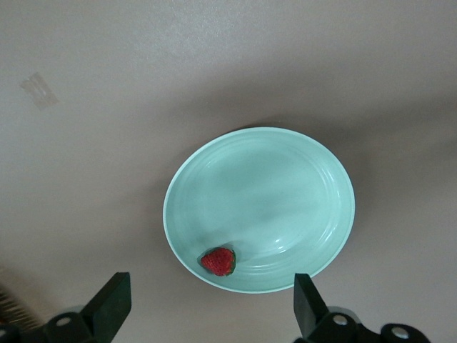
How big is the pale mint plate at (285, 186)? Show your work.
True size ≈ 19.3 cm
Edges: (163, 210), (354, 210)
Size in pixels = 354 - 163 = 191 px
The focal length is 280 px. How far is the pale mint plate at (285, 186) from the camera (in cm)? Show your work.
Depth = focal length · true size / size in pixels = 280 · 19.3 / 191 = 28.3 cm
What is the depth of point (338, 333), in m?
0.097
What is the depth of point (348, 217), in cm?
28.6
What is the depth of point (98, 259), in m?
0.331
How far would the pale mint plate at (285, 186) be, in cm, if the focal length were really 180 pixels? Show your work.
Depth = focal length · true size / size in pixels = 180 · 19.3 / 191 = 18.2 cm
